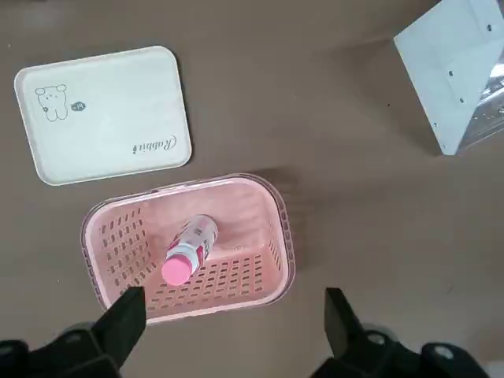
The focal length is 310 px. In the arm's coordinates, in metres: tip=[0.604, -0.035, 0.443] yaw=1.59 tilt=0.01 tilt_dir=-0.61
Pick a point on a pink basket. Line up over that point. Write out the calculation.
Pink basket: at (276, 244)
Going straight down, the gripper lands at: (254, 187)
Gap right in the image ≈ 0.036 m
Gap up in the image ≈ -0.072 m
Image right, in the arm's axes = (cos(yaw), sin(yaw)) = (cos(1.59), sin(1.59)) = (-0.019, 1.000)
Image up, in the arm's axes = (-sin(yaw), cos(yaw)) = (-1.000, -0.019)
Move = gap right · image right + gap up · image up = 0.036 · (-0.019, 1.000) + (-0.072) · (-1.000, -0.019) = (0.071, 0.037) m
Goal = tip + move = (0.604, -0.035) + (0.071, 0.037) = (0.675, 0.002) m
Length of the move = √(0.071² + 0.037²) = 0.080 m
Lined up before moving (within 0.02 m)? 0.080 ≥ 0.02, so no
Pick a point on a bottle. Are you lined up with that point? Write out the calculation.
Bottle: at (189, 250)
Going straight down, the gripper lands at: (254, 187)
Gap right in the image ≈ -0.090 m
Gap up in the image ≈ -0.068 m
Image right, in the arm's axes = (cos(yaw), sin(yaw)) = (cos(1.59), sin(1.59)) = (-0.019, 1.000)
Image up, in the arm's axes = (-sin(yaw), cos(yaw)) = (-1.000, -0.019)
Move = gap right · image right + gap up · image up = -0.090 · (-0.019, 1.000) + (-0.068) · (-1.000, -0.019) = (0.070, -0.089) m
Goal = tip + move = (0.604, -0.035) + (0.070, -0.089) = (0.674, -0.124) m
Length of the move = √(0.070² + (-0.089)²) = 0.113 m
Lined up (within 0.02 m)? 0.113 ≥ 0.02, so no
